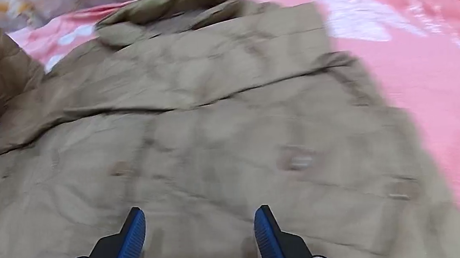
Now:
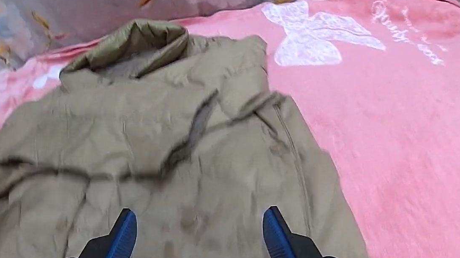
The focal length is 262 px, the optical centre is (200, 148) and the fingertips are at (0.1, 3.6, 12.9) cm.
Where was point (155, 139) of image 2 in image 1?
[217, 86]
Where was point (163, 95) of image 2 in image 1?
[225, 45]
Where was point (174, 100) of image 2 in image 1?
[240, 49]
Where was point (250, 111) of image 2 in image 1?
[323, 66]
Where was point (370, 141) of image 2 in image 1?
[430, 110]
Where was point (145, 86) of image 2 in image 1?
[201, 37]
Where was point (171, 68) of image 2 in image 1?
[227, 24]
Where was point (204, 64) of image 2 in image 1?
[266, 20]
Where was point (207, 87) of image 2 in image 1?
[276, 39]
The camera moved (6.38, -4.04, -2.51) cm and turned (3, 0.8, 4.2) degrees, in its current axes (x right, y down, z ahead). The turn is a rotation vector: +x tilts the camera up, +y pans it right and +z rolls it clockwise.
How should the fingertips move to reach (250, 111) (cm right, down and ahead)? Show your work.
In image 1: (323, 66)
Lens distortion: too large to triangulate
Depth ≈ 25.8 cm
Right of the camera = (x − centre x) × depth ÷ focal length = (250 − 200) × 25.8 ÷ 262 = 4.9 cm
Down from the camera = (y − centre y) × depth ÷ focal length = (111 − 148) × 25.8 ÷ 262 = -3.6 cm
From the fingertips = (right, down, depth) − fingertips = (4.9, -3.6, 25.8) − (0.1, 3.6, 12.9) = (4.8, -7.2, 12.9) cm
Between the fingers? no
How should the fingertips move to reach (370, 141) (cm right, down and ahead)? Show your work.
In image 1: (430, 110)
Lens distortion: too large to triangulate
Depth ≈ 22.3 cm
Right of the camera ≈ 17.1 cm
Down from the camera ≈ -0.7 cm
From the fingertips = (right, down, depth) − fingertips = (17.1, -0.7, 22.3) − (0.1, 3.6, 12.9) = (17.0, -4.3, 9.4) cm
Between the fingers? no
